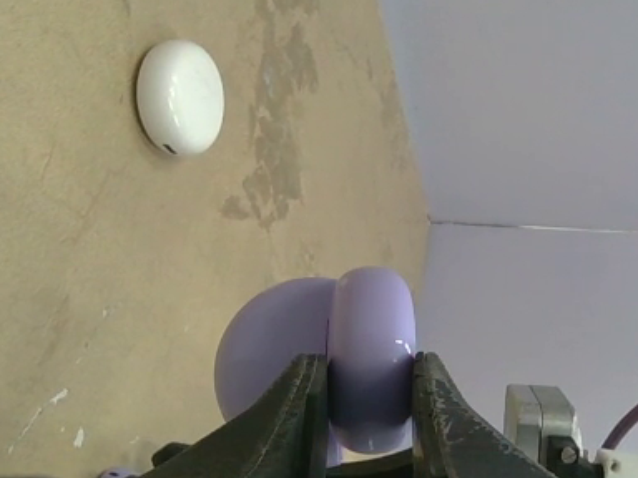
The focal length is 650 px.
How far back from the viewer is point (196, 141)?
11.51 inches

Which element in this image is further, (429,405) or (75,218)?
(75,218)

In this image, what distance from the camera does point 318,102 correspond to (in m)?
0.489

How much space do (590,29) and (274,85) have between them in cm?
40.1

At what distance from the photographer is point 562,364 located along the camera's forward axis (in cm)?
85.8

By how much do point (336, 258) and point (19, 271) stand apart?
0.345m

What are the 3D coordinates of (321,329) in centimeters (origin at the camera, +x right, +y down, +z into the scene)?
(0.1, 2.3, 16.1)

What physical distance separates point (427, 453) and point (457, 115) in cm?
75.0

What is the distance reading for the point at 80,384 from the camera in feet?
0.841

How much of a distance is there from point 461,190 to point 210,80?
0.690 m

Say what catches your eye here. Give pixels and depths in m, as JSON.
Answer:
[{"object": "lilac case", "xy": [363, 352], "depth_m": 0.138}]

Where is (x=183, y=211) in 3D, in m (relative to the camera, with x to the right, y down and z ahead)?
(-0.064, -0.013, 0.320)

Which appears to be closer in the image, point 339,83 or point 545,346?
point 339,83

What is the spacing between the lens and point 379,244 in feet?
2.275

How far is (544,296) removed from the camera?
0.919 meters

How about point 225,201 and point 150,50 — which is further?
point 225,201

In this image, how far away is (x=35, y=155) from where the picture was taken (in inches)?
9.10

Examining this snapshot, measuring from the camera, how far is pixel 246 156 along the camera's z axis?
382 mm
